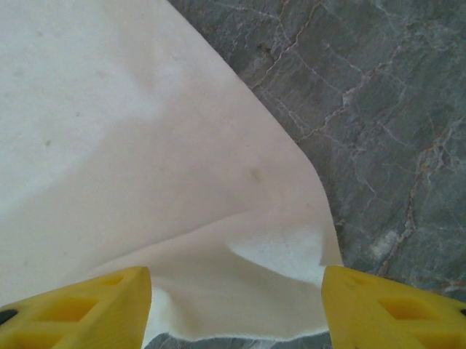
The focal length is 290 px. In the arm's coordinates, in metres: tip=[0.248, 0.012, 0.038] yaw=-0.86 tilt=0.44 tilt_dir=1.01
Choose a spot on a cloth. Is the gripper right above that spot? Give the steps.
Cloth: at (143, 156)
Going straight down, the gripper lands at: (244, 258)
Gap right in the image ≈ -0.044 m
Gap up in the image ≈ 0.041 m
Image right, in the arm's axes = (cos(yaw), sin(yaw)) = (cos(-0.86), sin(-0.86)) = (0.652, -0.758)
Image up, in the arm's axes = (-sin(yaw), cos(yaw)) = (0.758, 0.652)
Move = gap right * image right + gap up * image up = -0.044 * (0.652, -0.758) + 0.041 * (0.758, 0.652) = (0.002, 0.060) m
New position = tip + move = (0.248, 0.012) + (0.002, 0.060) = (0.250, 0.072) m
Length of the move = sqrt(0.002^2 + 0.060^2) = 0.060 m
Lined up (within 0.02 m)? 0.060 >= 0.02, so no
